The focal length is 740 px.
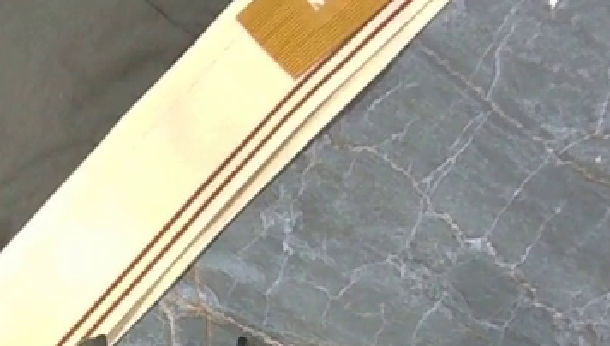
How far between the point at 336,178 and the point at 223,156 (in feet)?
0.100

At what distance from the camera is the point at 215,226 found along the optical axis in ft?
0.640

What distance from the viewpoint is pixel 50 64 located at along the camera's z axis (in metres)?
0.194

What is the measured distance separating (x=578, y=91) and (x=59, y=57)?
0.138m

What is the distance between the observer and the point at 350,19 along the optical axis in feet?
0.676

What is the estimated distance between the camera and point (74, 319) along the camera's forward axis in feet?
0.610

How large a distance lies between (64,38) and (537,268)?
0.139m

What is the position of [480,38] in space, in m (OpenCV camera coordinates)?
(0.045, -0.035, 0.212)

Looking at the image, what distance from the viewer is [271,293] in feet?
0.642

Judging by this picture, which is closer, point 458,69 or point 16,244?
point 16,244

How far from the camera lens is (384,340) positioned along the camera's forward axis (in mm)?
198

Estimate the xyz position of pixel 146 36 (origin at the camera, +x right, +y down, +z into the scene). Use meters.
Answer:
(-0.043, -0.036, 0.199)

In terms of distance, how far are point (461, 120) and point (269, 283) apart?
0.219 ft

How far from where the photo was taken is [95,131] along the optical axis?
193mm

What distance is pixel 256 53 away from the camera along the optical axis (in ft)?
0.658

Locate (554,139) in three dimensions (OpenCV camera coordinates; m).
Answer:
(0.064, -0.008, 0.212)

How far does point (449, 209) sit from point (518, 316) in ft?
0.109

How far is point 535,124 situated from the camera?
21.1 cm
